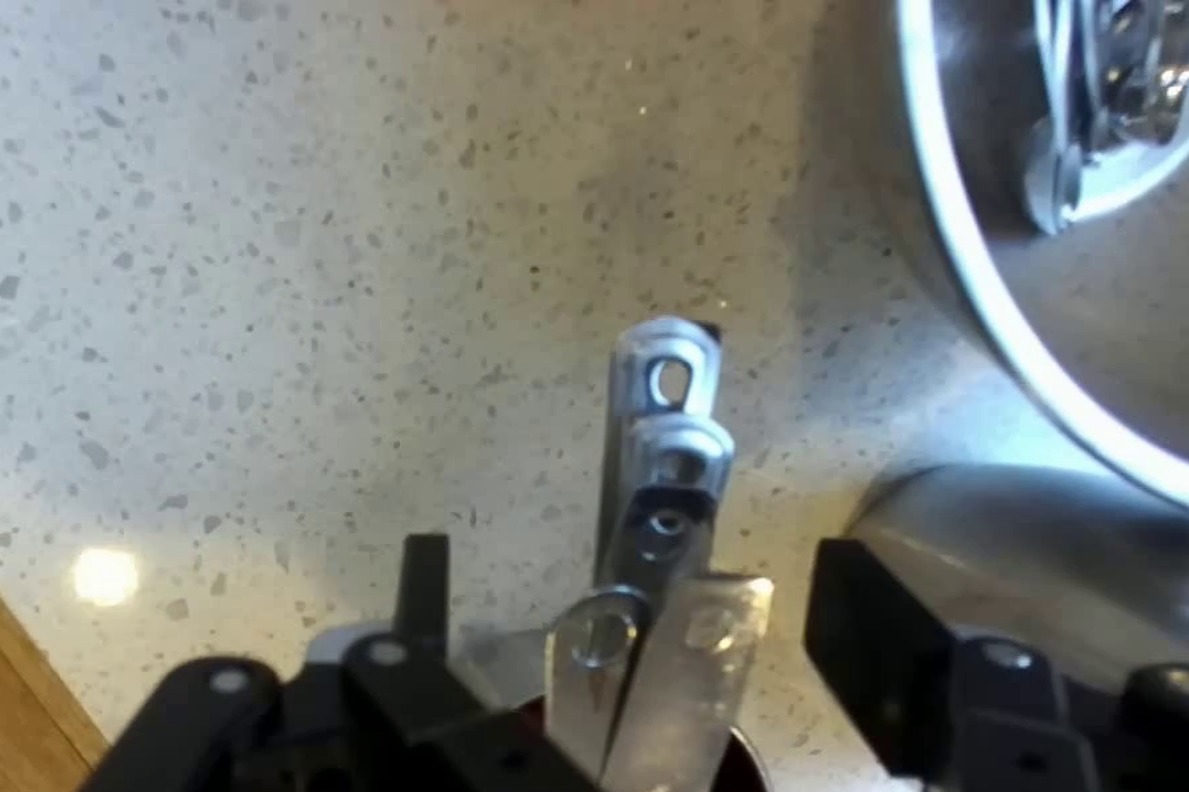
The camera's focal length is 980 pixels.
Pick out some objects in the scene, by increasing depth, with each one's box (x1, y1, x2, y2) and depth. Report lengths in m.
1. metal kitchen utensil: [596, 413, 734, 605], 0.167 m
2. metal kitchen utensil: [448, 629, 549, 708], 0.231 m

